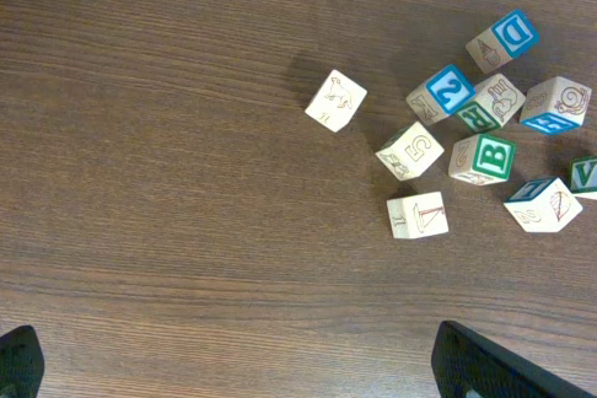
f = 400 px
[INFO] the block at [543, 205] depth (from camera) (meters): 0.297
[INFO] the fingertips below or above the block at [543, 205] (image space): below
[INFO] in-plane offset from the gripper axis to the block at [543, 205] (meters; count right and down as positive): (0.228, 0.059)
